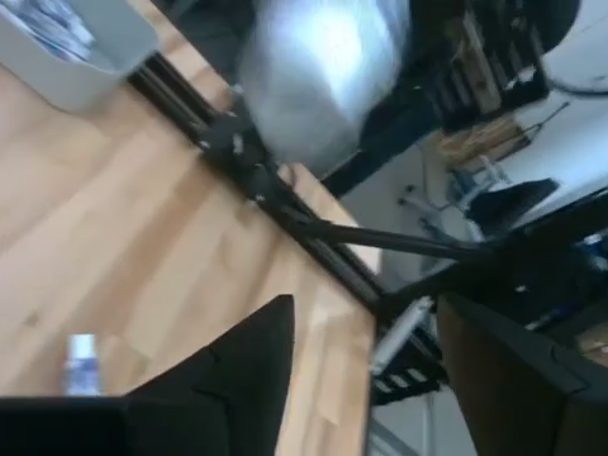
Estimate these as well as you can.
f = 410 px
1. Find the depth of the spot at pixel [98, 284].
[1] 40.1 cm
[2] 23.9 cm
[1]
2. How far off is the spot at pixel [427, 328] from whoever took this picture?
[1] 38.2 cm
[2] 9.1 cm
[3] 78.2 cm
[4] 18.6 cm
[3]
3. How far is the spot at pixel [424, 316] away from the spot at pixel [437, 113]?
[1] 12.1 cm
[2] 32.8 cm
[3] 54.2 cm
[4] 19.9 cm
[3]
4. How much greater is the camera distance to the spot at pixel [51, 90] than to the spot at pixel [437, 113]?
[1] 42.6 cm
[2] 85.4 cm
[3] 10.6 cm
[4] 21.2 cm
[4]
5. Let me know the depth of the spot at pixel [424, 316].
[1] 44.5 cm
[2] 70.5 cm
[2]
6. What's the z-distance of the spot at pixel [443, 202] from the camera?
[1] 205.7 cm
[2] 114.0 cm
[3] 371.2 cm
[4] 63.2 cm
[3]
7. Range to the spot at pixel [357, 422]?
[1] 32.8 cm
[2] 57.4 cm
[2]
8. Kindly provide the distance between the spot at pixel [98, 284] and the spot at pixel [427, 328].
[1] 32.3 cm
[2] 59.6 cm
[2]
